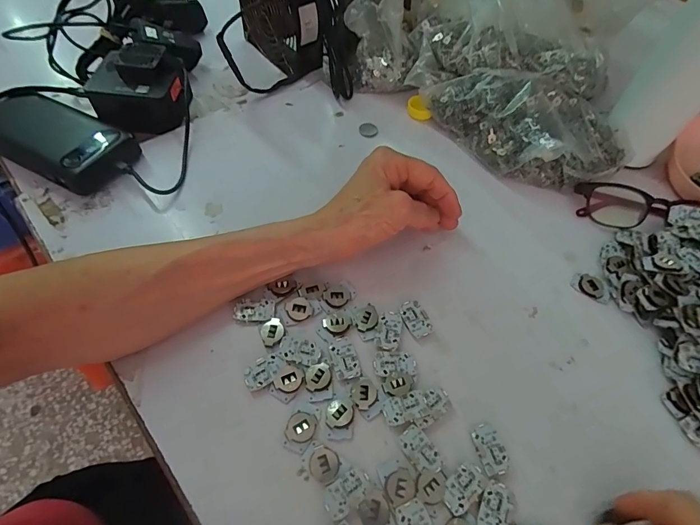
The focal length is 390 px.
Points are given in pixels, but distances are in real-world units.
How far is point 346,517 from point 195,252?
189 millimetres

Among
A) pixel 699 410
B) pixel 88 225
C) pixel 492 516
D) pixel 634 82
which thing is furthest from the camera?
pixel 634 82

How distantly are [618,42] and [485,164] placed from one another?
0.702 ft

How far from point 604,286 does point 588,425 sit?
11.7 centimetres

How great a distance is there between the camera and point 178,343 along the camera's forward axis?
0.282 m

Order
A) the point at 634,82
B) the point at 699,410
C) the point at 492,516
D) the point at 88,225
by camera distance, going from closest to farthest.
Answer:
the point at 492,516 < the point at 699,410 < the point at 88,225 < the point at 634,82

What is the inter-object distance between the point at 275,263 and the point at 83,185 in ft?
0.654

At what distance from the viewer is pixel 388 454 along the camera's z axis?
248 millimetres

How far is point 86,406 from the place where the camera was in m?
1.007

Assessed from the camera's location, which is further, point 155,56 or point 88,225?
point 155,56

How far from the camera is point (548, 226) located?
1.200ft

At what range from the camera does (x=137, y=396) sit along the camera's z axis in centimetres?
26.1

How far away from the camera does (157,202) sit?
13.74 inches

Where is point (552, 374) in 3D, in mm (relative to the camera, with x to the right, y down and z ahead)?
(145, 80, 283)

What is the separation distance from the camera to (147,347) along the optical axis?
0.276 metres

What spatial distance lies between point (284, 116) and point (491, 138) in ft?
0.713

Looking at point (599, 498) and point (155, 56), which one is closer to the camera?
point (599, 498)

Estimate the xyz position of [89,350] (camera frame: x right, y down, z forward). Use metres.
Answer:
(-0.166, 0.056, 0.251)

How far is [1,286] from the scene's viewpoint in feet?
0.770

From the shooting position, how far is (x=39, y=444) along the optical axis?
37.79 inches

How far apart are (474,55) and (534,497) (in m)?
0.393

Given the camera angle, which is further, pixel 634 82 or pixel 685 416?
pixel 634 82

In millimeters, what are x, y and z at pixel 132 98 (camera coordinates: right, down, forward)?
(-212, -160, 384)
